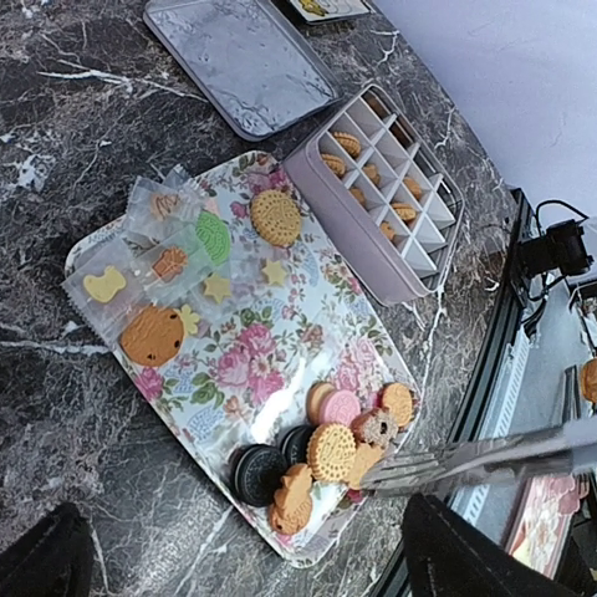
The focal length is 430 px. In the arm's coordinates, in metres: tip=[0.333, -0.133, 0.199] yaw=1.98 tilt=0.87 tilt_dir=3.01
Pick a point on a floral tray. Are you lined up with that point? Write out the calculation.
Floral tray: at (234, 386)
Going straight down, the gripper lands at: (94, 462)
Gap right in the picture ≈ 0.099 m
Gap up in the picture ≈ 0.054 m
Picture right, in the arm's axes = (cos(yaw), sin(yaw)) = (cos(1.98), sin(1.98)) = (-0.398, 0.917)
Picture up, in the arm's axes = (-sin(yaw), cos(yaw)) = (-0.917, -0.398)
Move = gap right × picture right + gap up × picture up = 0.099 × (-0.398, 0.917) + 0.054 × (-0.917, -0.398) = (-0.089, 0.069) m
Goal = tip + move = (0.333, -0.133) + (-0.089, 0.069) = (0.244, -0.064) m
Length of the move = √((-0.089)² + 0.069²) = 0.113 m
Lined up (within 0.02 m)? 0.113 ≥ 0.02, so no
